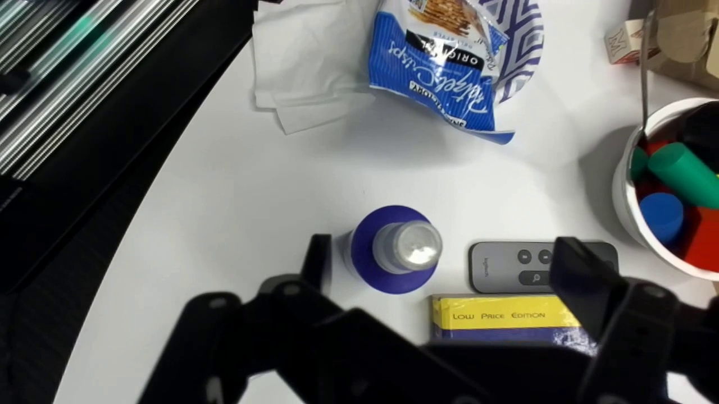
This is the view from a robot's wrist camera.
**Find the grey remote. Give the pixel, then the depth in mm. Return JSON.**
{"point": [505, 266], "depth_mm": 369}

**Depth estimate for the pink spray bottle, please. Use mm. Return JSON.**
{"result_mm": null}

